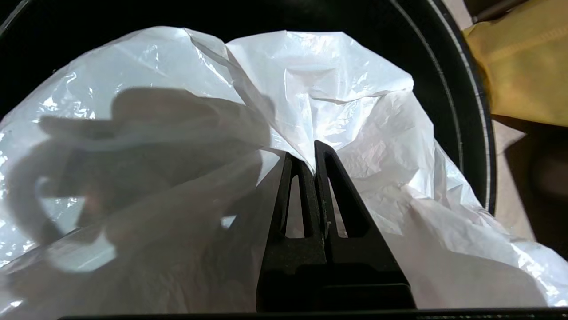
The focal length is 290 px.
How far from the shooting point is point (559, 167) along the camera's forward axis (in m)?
0.491

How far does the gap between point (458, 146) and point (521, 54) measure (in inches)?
15.21

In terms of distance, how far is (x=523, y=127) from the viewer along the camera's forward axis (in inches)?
21.75

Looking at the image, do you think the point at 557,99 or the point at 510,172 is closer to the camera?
the point at 557,99

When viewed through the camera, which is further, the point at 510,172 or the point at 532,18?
the point at 510,172

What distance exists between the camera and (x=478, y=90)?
159 millimetres

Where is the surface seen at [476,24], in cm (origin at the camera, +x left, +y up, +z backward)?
(-31.0, 21.9, -45.6)

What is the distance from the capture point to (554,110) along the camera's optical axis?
0.447 meters

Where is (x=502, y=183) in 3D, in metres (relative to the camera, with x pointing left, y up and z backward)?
(-0.412, -0.038, -0.534)

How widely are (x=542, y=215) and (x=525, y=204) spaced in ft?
0.181

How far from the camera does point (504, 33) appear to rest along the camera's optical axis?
0.429 m

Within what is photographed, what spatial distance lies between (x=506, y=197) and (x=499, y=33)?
0.293m

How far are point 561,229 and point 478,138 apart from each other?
0.632 meters

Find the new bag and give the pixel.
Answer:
(364, 102)

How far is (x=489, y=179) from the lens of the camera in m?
0.166

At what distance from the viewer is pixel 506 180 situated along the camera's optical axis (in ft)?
1.772

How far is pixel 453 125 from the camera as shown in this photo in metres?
0.176
